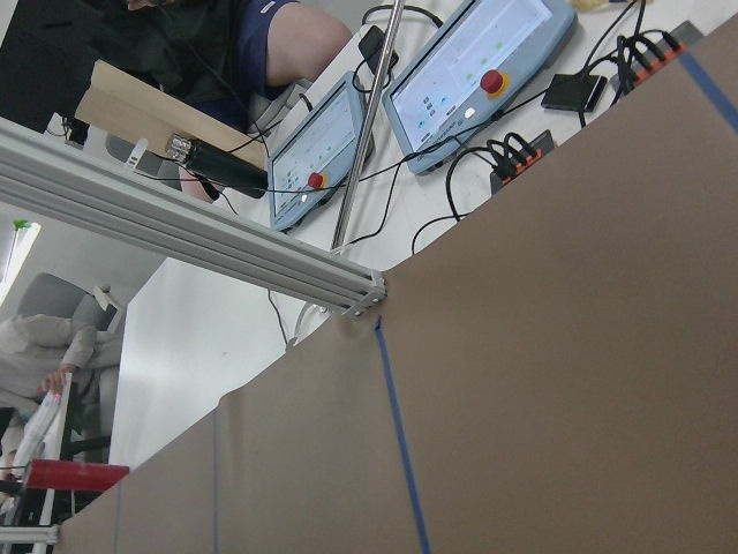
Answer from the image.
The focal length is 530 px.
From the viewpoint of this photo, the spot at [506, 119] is 28.2 in away.
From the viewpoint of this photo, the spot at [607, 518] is 15.3 in away.
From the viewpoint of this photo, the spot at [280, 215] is 42.4 in away.
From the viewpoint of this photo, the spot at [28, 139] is 16.0 in away.
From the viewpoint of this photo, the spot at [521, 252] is 20.2 in away.
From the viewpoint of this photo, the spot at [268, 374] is 31.1 in away.
